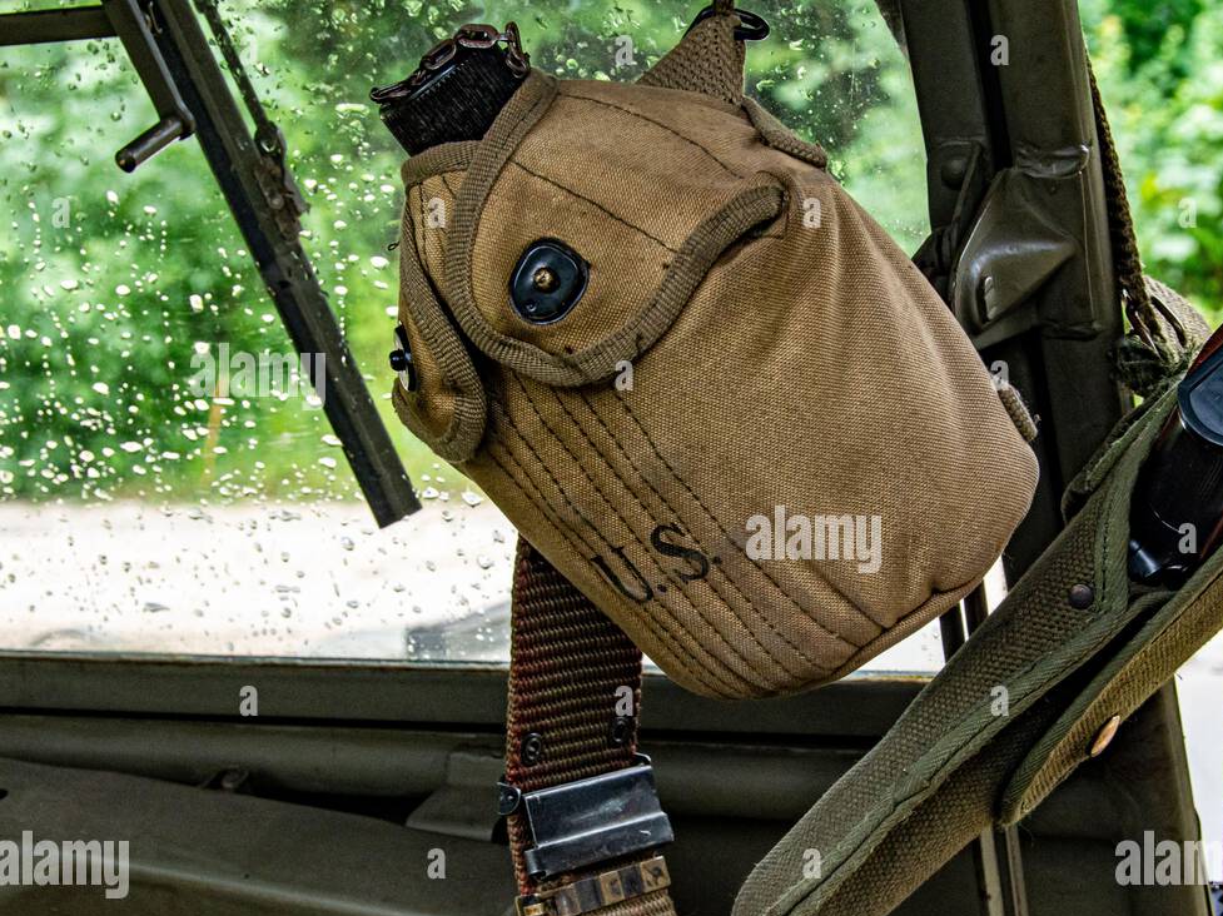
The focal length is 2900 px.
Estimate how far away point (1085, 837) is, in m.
1.091
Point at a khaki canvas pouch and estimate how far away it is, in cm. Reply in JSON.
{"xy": [1010, 708], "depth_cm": 100.0}
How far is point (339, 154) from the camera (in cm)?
109.2
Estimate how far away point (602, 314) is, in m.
0.932
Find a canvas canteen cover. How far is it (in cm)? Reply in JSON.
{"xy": [700, 377], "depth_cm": 93.5}
